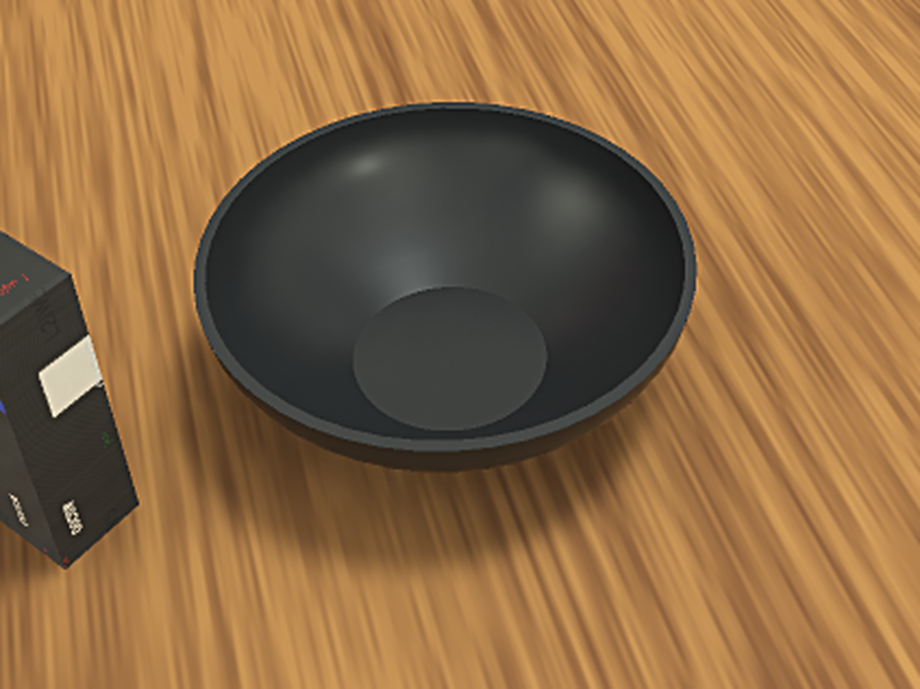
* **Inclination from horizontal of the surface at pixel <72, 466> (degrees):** 90
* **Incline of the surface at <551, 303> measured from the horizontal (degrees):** 32
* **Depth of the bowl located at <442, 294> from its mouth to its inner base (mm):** 35
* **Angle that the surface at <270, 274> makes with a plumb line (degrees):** 43
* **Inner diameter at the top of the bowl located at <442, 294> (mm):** 109
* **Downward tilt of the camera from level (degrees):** 47
